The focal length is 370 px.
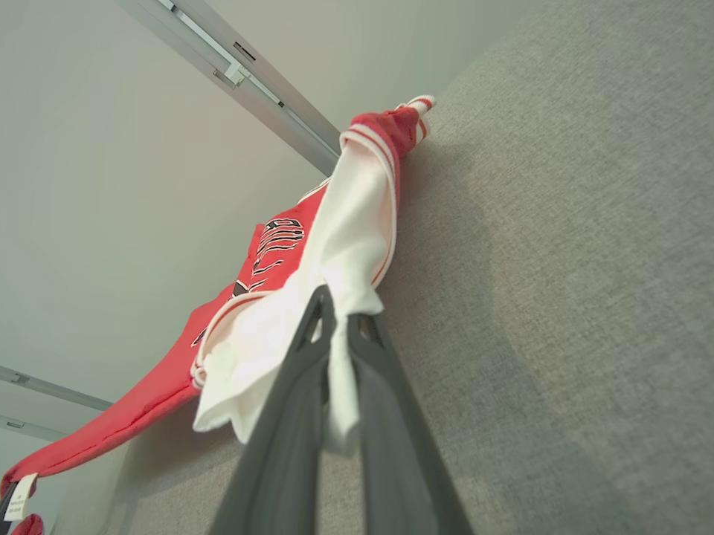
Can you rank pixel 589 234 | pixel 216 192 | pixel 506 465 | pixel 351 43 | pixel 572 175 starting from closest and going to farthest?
pixel 506 465, pixel 589 234, pixel 572 175, pixel 351 43, pixel 216 192

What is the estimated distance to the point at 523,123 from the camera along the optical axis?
23.0 centimetres

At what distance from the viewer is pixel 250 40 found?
507 mm

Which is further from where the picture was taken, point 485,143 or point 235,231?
point 235,231

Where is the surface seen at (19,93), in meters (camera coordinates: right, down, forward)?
(-0.514, -0.268, 0.501)

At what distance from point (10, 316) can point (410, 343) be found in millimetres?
1003

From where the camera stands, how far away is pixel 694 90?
6.46 inches

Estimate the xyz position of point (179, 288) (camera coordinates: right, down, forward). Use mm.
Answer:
(-386, 47, 768)

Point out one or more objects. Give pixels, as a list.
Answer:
- white sleeve fabric [328,268]

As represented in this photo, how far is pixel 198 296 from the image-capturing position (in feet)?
2.579

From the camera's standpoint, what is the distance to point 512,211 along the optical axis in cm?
19.4

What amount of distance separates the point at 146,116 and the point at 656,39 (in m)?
0.612

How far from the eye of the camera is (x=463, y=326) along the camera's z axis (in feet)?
0.573

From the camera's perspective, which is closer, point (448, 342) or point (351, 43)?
point (448, 342)

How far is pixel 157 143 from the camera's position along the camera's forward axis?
57.3cm

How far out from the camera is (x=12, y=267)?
684mm

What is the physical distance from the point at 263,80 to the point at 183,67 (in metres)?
0.118

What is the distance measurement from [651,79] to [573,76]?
47 mm
